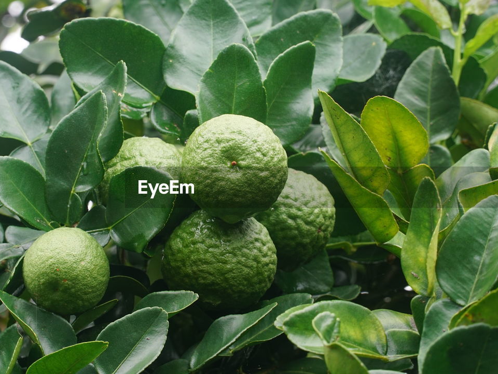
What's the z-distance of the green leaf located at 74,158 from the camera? Roughly 43.0 cm.
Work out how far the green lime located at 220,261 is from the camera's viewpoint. 41.7 cm.
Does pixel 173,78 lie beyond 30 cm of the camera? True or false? true
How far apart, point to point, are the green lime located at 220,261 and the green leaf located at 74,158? Straight line: 9.6 cm.
